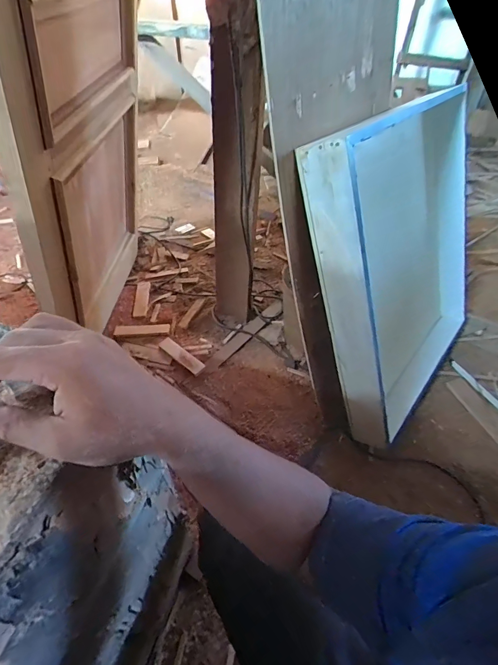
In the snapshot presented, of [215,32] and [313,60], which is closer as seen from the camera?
[313,60]

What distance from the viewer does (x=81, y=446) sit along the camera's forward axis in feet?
0.771

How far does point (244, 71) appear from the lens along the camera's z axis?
0.774 meters

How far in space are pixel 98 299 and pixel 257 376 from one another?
1.955 ft

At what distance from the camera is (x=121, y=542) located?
393mm

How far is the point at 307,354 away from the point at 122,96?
88.8 cm

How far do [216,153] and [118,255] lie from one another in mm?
630

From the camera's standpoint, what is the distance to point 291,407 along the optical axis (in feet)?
3.609

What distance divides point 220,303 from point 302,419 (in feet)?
1.650

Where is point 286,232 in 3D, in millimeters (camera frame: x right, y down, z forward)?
(78, -208, 734)

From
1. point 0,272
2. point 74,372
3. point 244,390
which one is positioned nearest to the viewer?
point 74,372

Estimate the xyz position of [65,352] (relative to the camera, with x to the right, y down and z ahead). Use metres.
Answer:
(-0.121, 0.013, 0.234)

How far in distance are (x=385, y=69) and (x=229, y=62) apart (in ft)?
1.280

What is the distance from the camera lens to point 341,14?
669mm

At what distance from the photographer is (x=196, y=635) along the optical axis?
73.5 cm

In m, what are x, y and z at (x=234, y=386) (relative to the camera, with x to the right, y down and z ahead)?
(-0.048, 0.181, 1.184)

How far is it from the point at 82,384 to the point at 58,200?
2.240 ft

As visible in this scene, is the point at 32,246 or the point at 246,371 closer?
the point at 32,246

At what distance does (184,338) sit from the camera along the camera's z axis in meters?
1.330

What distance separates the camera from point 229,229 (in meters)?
1.060

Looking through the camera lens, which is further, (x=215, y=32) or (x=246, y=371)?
(x=246, y=371)

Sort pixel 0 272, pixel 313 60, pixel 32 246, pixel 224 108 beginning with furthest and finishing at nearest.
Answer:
pixel 0 272 > pixel 224 108 > pixel 32 246 > pixel 313 60

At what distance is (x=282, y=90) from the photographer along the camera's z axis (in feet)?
1.959
